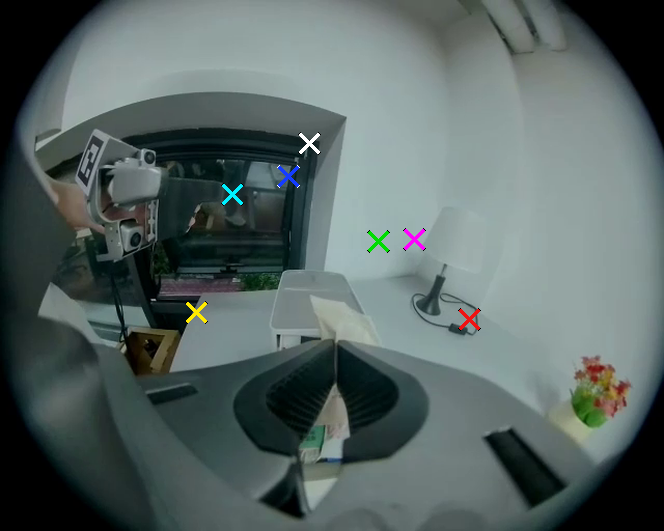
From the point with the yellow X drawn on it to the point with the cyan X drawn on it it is 64.7 centimetres.
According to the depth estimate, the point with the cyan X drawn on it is 71.0 centimetres from the camera.
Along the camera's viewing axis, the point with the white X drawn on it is 63.0 centimetres out.
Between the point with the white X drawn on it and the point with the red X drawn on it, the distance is 102.2 centimetres.
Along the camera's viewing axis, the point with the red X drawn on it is 46.8 centimetres out.
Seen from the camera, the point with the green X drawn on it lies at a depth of 65.2 centimetres.
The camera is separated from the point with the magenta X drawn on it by 75.0 centimetres.
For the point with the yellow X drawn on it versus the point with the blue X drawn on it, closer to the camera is the point with the yellow X drawn on it.
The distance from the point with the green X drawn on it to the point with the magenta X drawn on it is 24.8 centimetres.
